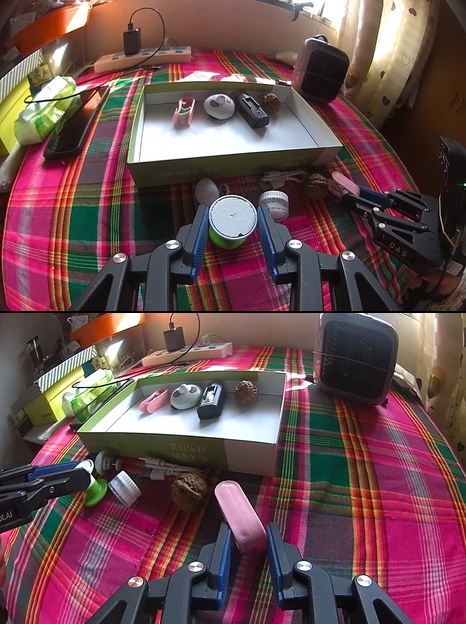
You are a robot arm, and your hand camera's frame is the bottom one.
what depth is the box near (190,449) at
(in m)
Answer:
0.154
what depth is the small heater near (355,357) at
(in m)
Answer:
0.192
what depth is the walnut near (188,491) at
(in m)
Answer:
0.130
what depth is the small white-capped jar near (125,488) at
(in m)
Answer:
0.135
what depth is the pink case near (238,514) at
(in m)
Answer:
0.114
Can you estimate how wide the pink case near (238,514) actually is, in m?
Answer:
0.018
